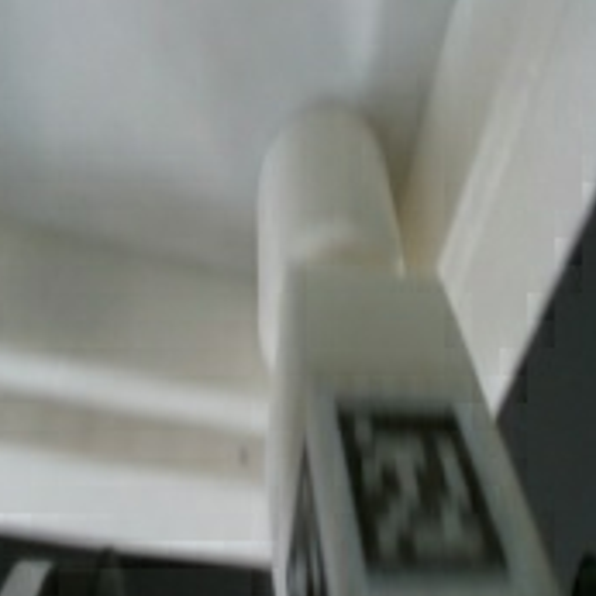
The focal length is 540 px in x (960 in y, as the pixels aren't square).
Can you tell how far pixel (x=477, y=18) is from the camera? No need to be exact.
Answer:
around 11 centimetres
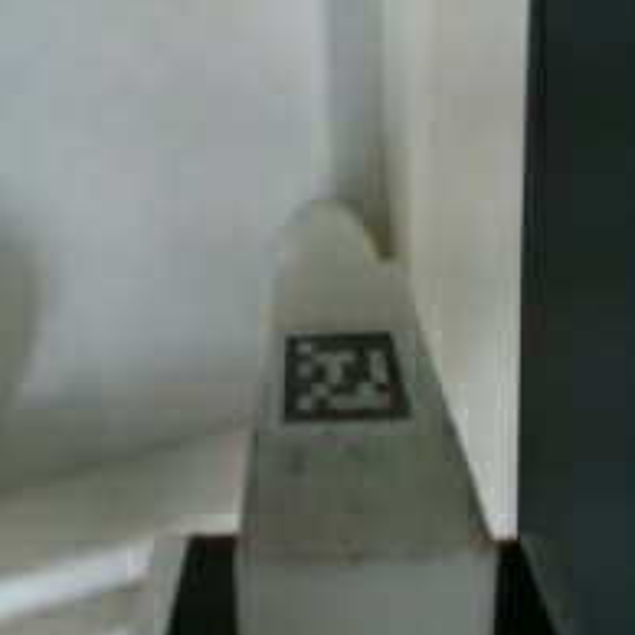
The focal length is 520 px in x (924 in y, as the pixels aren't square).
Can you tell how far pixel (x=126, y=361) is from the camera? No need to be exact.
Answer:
around 15 centimetres
